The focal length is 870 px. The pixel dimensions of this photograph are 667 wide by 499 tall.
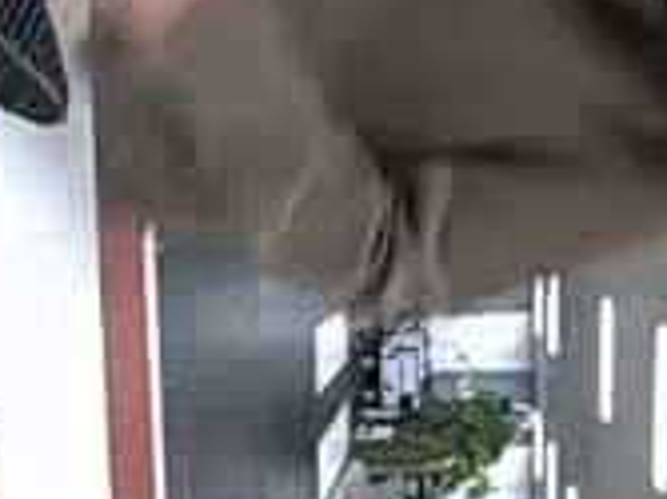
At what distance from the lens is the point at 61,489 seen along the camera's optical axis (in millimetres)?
625

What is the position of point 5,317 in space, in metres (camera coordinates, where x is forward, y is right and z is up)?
(0.556, -0.203, -0.044)

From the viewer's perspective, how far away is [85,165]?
680 mm

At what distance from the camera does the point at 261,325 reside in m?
5.008

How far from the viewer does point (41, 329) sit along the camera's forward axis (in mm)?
603

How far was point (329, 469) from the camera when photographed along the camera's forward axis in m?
7.347

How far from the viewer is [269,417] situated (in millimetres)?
5188

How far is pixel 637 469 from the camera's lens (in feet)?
23.338

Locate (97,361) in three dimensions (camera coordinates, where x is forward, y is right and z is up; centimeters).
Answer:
(69.1, -18.3, -8.9)

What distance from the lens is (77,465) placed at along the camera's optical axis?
65.0cm

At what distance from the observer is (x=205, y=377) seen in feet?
12.881

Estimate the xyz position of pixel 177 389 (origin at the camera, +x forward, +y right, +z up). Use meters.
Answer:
(3.501, -0.619, -0.567)
